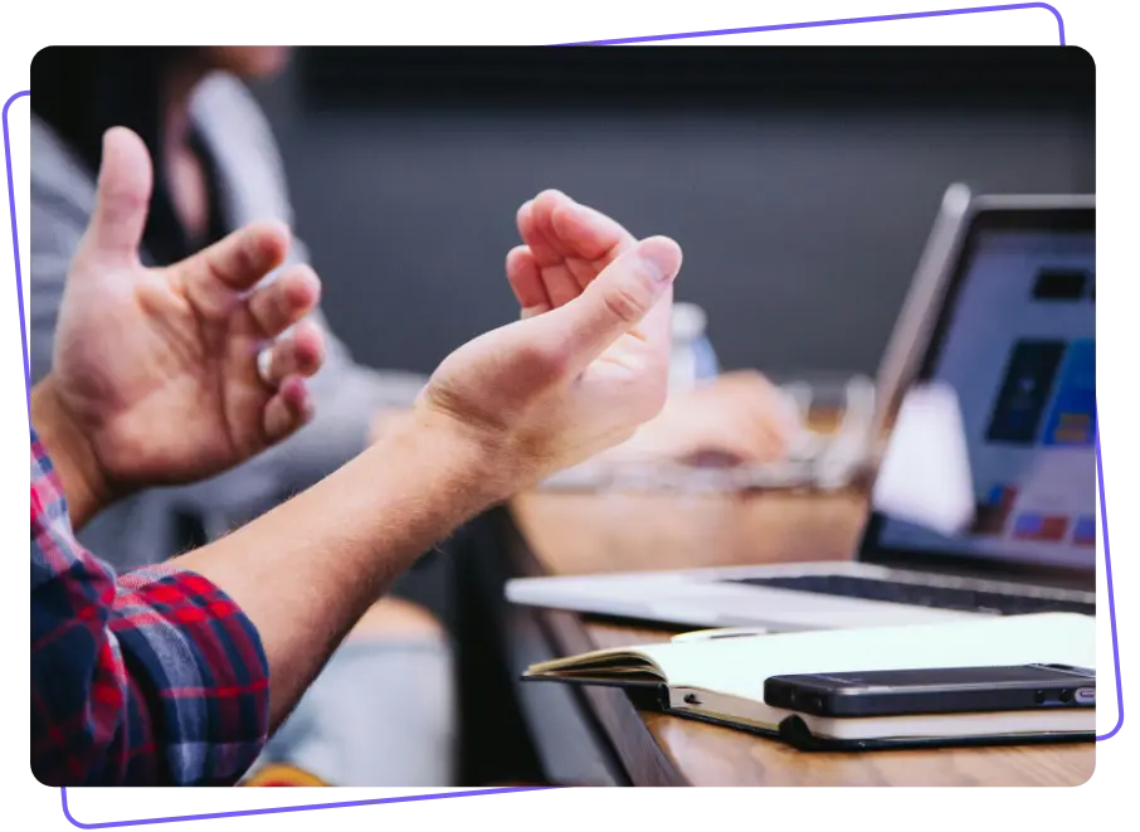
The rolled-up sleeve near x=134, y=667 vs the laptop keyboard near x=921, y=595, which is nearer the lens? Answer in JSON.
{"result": "rolled-up sleeve"}
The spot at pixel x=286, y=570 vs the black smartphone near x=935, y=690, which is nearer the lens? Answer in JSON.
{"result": "black smartphone near x=935, y=690"}
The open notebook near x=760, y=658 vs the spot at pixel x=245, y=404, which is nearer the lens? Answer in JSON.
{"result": "open notebook near x=760, y=658"}
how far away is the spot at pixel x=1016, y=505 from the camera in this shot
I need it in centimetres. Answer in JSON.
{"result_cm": 104.5}
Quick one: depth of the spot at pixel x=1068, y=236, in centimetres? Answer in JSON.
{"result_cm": 101.6}
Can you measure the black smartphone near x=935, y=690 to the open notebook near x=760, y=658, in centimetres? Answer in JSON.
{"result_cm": 8.2}
